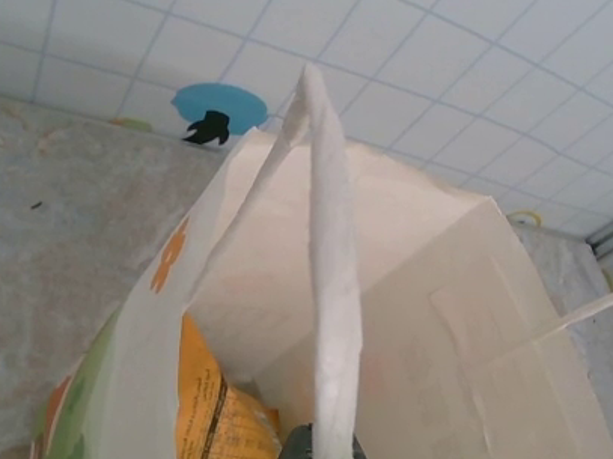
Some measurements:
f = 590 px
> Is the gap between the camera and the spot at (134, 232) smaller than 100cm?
Yes
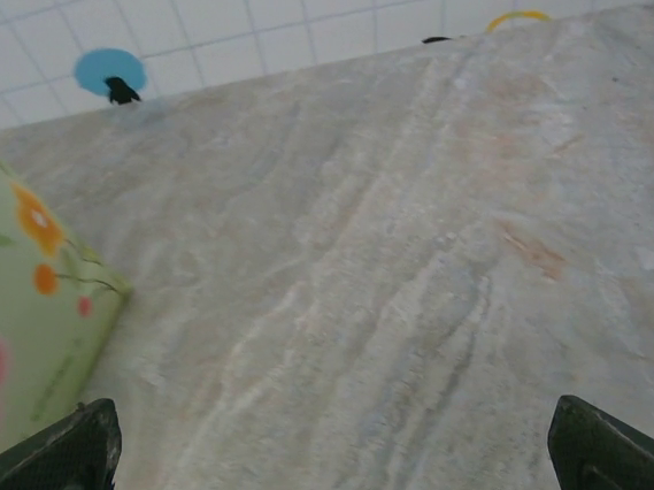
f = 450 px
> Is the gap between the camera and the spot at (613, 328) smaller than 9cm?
No
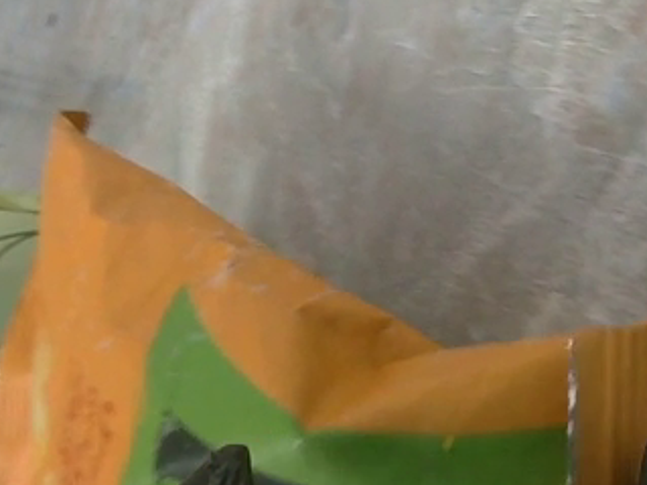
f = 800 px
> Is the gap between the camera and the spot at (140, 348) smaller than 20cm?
Yes
